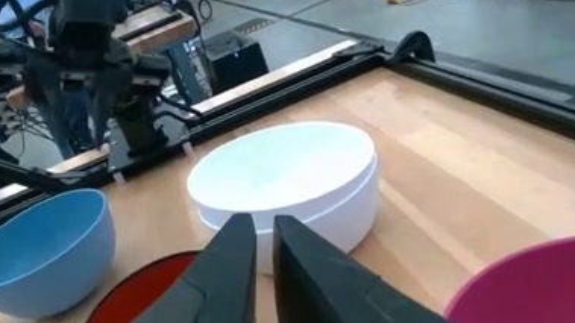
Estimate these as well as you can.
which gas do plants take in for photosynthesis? Carbon dioxide
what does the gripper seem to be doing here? It seems to be reaching toward a white oval container, maybe to pick it up.
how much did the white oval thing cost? Can't tell from the photo
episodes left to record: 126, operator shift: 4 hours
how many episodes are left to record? 126 episodes
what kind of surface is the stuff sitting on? A light wooden tabletop
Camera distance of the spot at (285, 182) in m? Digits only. 0.475
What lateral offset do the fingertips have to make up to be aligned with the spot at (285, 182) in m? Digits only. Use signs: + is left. -0.050
